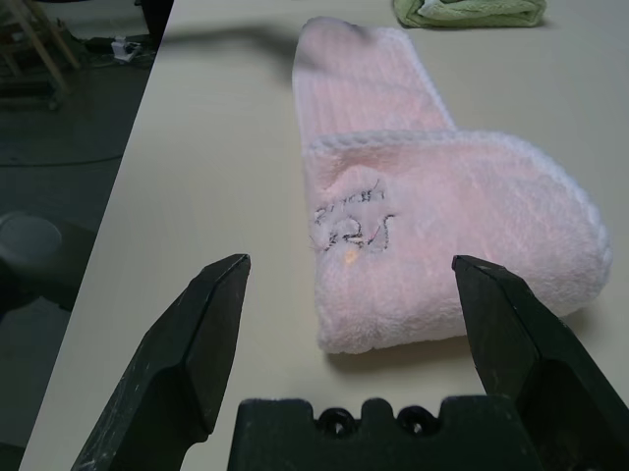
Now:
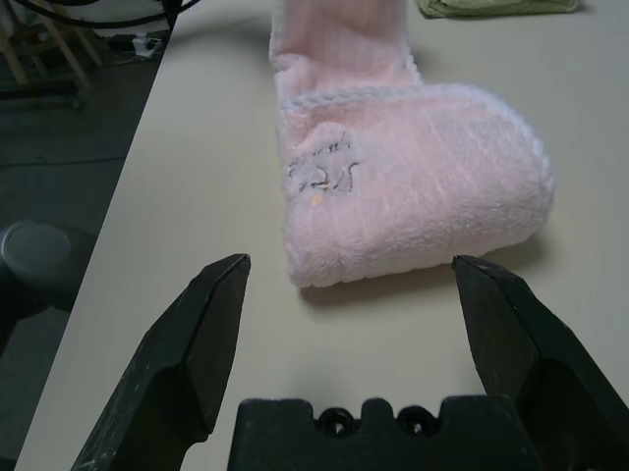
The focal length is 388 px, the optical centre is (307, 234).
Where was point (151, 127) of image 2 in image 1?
[161, 152]
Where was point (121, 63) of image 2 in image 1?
[99, 66]
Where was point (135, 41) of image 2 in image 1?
[113, 44]
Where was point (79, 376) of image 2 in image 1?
hidden
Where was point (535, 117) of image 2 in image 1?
hidden
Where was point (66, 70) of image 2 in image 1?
[41, 71]
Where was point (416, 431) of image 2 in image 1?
on the gripper
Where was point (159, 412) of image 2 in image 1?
on the gripper
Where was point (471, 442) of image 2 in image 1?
on the gripper
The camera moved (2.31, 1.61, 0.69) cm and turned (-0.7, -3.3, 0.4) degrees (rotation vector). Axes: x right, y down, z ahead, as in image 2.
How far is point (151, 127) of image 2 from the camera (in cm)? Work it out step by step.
Same point in image 1: (161, 152)
Lens distortion: small
Without the rotation = (161, 152) rotated by (0.7, 3.3, -0.4) degrees = (185, 150)
Shift in x = 185 - 151 = 34 px
Pixels from centre = 185 - 307 = -122 px
Depth = (focal length × move right - pixels from centre × move ahead) / shift = (388 × 2.31 - (-122) × 0.69) / 34 = (896.28 - (-84.18)) / 34 = 980.46 / 34 = 28.8 cm
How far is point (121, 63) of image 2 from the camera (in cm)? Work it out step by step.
Same point in image 1: (99, 66)
Lens distortion: small
Without the rotation = (99, 66) rotated by (0.7, 3.3, -0.4) degrees = (125, 67)
Shift in x = 125 - 121 = 4 px, too small to triangulate
Depth by eye ≈ 226.7 cm
